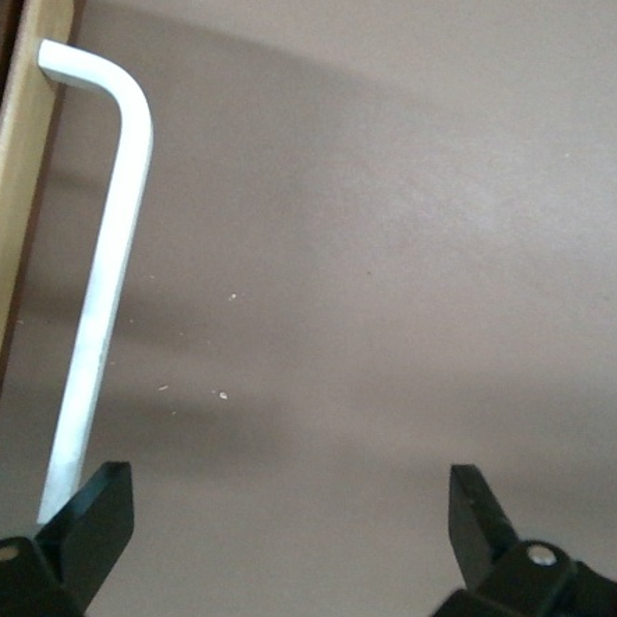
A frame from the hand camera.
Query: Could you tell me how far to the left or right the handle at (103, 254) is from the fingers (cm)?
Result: 4.9 centimetres to the left
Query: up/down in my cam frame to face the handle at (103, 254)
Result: up
